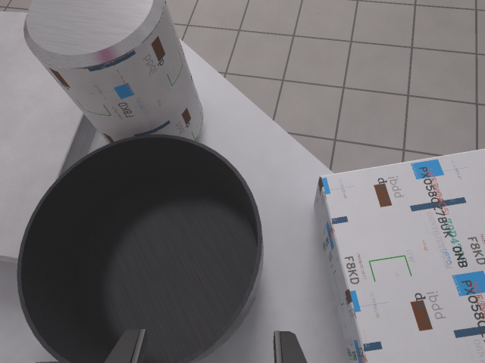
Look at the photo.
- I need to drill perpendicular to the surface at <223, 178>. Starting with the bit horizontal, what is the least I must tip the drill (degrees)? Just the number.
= 3
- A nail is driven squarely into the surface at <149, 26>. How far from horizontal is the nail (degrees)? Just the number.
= 44
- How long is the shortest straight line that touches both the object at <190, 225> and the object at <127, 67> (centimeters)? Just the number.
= 0.8
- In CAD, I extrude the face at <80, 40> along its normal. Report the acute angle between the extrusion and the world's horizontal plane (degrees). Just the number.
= 90
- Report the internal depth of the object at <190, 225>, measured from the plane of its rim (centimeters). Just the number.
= 5.2
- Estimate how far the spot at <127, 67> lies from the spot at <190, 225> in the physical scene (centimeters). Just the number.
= 10.9
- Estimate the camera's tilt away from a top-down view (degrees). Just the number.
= 25
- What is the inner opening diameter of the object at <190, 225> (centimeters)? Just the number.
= 12.4
